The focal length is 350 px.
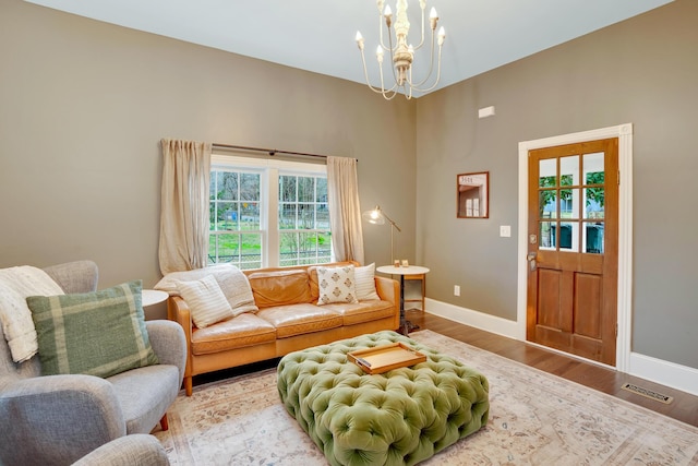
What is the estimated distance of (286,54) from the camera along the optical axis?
3.62 m

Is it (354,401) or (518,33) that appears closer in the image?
(354,401)

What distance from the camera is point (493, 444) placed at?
6.64 ft

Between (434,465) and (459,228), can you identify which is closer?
(434,465)

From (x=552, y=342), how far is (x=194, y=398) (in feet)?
10.9

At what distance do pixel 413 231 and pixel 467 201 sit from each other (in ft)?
3.16

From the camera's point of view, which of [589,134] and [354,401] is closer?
[354,401]

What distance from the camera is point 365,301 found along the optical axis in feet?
12.0

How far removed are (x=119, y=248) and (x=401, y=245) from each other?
3.32 meters

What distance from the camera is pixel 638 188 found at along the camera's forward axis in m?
2.93

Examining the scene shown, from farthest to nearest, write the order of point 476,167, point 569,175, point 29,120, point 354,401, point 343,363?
point 476,167
point 569,175
point 29,120
point 343,363
point 354,401

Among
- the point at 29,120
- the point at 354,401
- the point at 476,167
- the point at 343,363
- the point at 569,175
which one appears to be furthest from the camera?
the point at 476,167

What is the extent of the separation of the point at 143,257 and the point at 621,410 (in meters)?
3.95

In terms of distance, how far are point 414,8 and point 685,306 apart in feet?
10.4

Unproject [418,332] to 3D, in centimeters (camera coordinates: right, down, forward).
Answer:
(79, 114, 401)

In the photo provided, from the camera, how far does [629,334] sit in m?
2.99

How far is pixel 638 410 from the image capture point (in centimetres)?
238

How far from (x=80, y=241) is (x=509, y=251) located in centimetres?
416

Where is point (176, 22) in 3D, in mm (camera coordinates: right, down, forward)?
(-1501, -1828, 3037)

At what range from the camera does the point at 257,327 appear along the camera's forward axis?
2.84m

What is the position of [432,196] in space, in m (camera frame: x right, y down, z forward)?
(1.14, -0.49, 4.79)

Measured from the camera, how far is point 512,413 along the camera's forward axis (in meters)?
2.35

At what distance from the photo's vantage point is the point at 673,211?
2.76 meters
